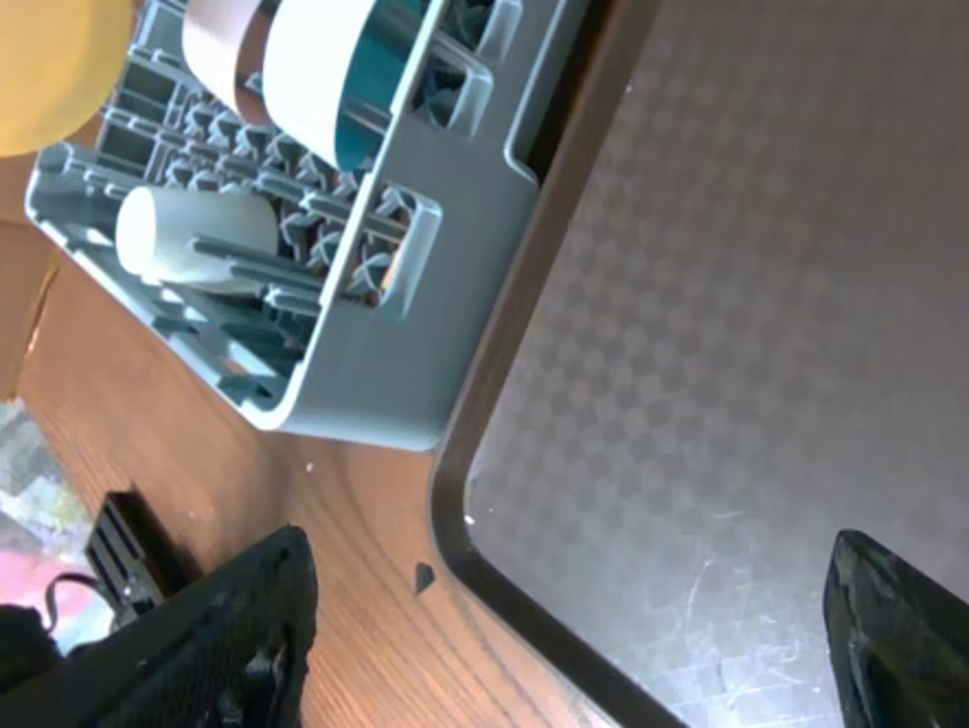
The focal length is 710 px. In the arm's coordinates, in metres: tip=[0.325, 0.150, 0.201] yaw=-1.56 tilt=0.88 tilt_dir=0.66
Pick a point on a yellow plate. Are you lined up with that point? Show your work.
Yellow plate: at (1, 27)
Going straight down, the gripper lands at: (900, 534)
Gap right in the image: about -0.364 m
Gap up in the image: about 0.245 m
Image right, in the arm's axes = (cos(yaw), sin(yaw)) = (cos(-1.56), sin(-1.56)) = (0.011, -1.000)
Image up, in the arm's axes = (-sin(yaw), cos(yaw)) = (1.000, 0.011)
Move = gap right * image right + gap up * image up = -0.364 * (0.011, -1.000) + 0.245 * (1.000, 0.011) = (0.241, 0.367) m
Goal = tip + move = (0.325, 0.150) + (0.241, 0.367) = (0.566, 0.517) m
Length of the move = sqrt(0.241^2 + 0.367^2) = 0.439 m
Lined up (within 0.02 m)? 0.439 >= 0.02, so no
